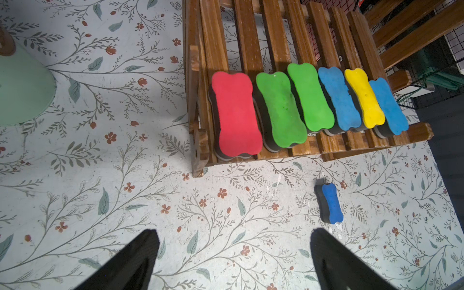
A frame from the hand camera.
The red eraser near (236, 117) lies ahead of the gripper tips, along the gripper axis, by 6 cm.
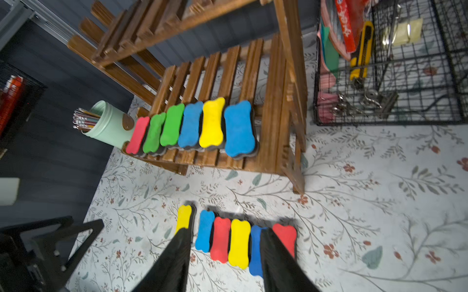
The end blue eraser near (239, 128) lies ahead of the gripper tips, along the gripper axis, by 13 cm.
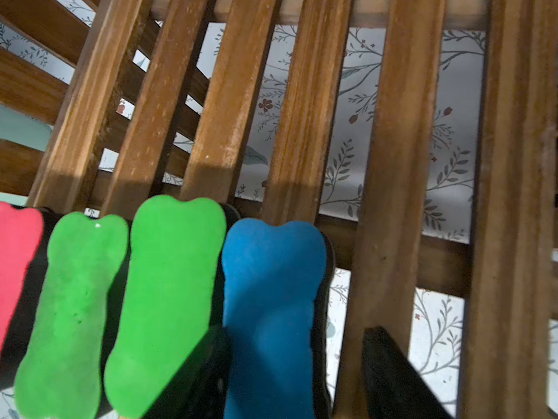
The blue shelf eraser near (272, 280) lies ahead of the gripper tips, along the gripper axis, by 1 cm.
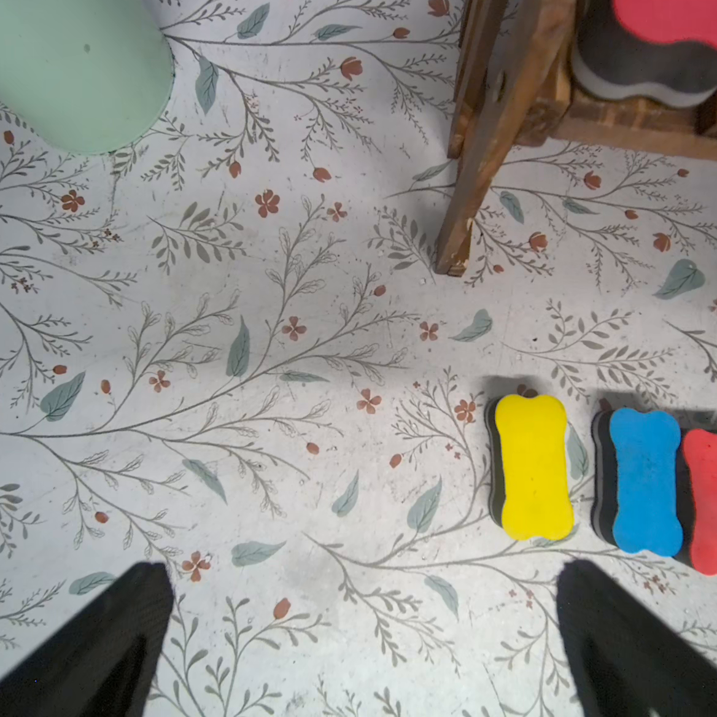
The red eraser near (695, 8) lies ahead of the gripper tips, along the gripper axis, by 5 cm.
